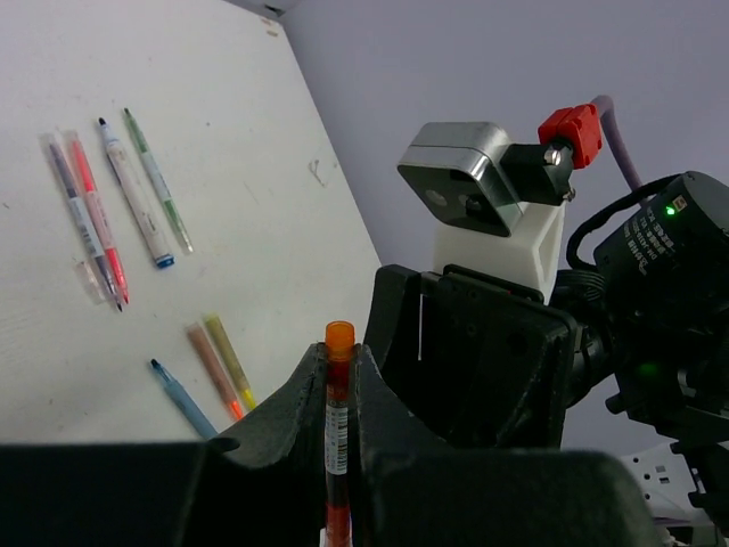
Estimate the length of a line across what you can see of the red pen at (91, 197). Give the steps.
True span ~ 14.7 cm
Endpoints: (69, 131), (126, 302)
Span in pixels = sqrt((126 - 69)**2 + (302 - 131)**2) = 180 px
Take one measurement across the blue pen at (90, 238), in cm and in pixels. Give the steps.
True span ~ 14.5 cm
Endpoints: (48, 135), (119, 309)
Span in pixels = sqrt((119 - 48)**2 + (309 - 135)**2) = 188 px
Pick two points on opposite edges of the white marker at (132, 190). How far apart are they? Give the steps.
True span ~ 13.9 cm
Endpoints: (100, 118), (167, 266)
Span in pixels = sqrt((167 - 100)**2 + (266 - 118)**2) = 162 px
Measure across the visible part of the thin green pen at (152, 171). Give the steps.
True span ~ 14.5 cm
Endpoints: (124, 110), (190, 252)
Span in pixels = sqrt((190 - 124)**2 + (252 - 110)**2) = 157 px
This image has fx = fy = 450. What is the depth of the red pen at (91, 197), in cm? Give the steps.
Depth = focal length * true span / span in pixels = 450 * 14.7 / 180 = 36.8 cm
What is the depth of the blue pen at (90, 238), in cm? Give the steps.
Depth = focal length * true span / span in pixels = 450 * 14.5 / 188 = 34.7 cm
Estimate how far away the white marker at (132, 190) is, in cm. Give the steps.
Depth = focal length * true span / span in pixels = 450 * 13.9 / 162 = 38.6 cm
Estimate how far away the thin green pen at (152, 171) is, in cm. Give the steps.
Depth = focal length * true span / span in pixels = 450 * 14.5 / 157 = 41.6 cm
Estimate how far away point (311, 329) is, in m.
0.555
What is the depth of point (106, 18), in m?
0.424
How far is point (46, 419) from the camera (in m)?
0.283
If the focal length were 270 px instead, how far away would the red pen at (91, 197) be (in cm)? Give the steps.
Depth = focal length * true span / span in pixels = 270 * 14.7 / 180 = 22.1 cm
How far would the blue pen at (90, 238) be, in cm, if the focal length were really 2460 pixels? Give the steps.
Depth = focal length * true span / span in pixels = 2460 * 14.5 / 188 = 189.7 cm
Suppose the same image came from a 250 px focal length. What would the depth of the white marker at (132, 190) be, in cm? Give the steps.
Depth = focal length * true span / span in pixels = 250 * 13.9 / 162 = 21.5 cm
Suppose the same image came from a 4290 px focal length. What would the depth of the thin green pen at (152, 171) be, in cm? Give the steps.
Depth = focal length * true span / span in pixels = 4290 * 14.5 / 157 = 396.2 cm
